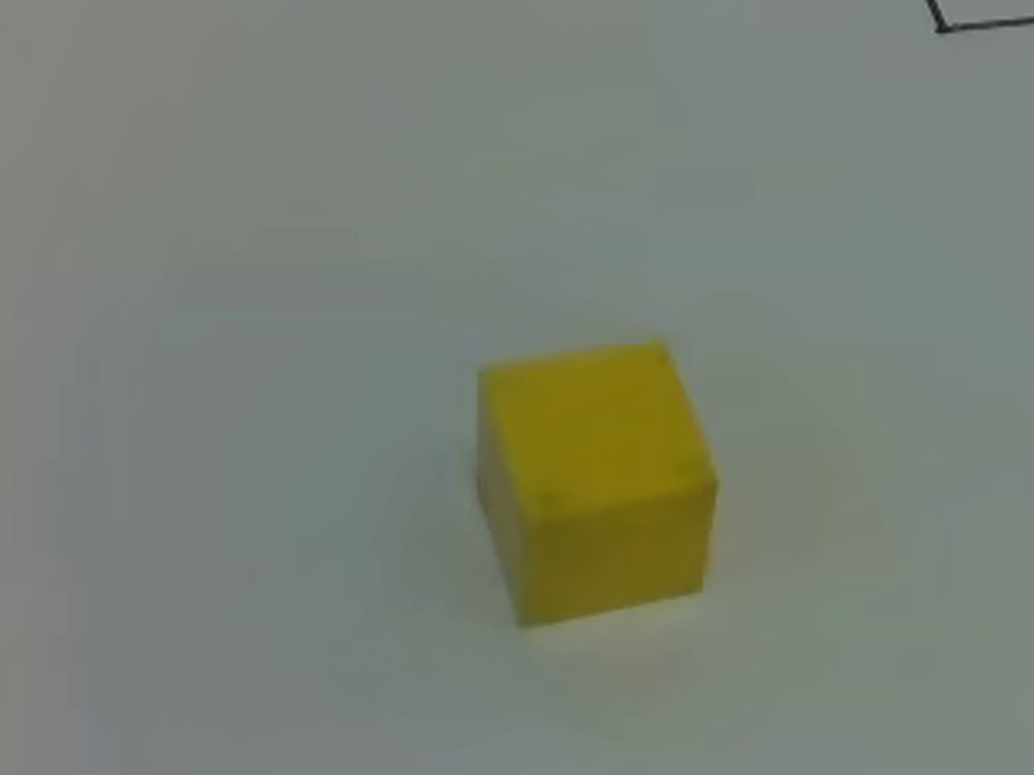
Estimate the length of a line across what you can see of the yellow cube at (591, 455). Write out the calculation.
Real span ~ 5.2 cm
Endpoints: (572, 357), (622, 604)
Span in the image = sqrt((622 - 572)**2 + (604 - 357)**2) = 252 px
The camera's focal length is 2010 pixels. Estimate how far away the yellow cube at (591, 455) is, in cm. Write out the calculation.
Depth = focal length * real span / span in the image = 2010 * 5.2 / 252 = 41.5 cm
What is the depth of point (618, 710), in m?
0.41
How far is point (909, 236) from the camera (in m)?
0.49
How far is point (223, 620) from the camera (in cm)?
41.6
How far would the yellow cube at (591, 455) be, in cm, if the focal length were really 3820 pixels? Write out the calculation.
Depth = focal length * real span / span in the image = 3820 * 5.2 / 252 = 78.8 cm
